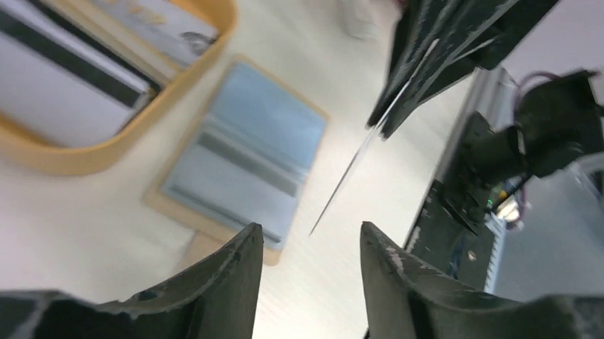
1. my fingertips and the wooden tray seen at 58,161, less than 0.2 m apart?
Yes.
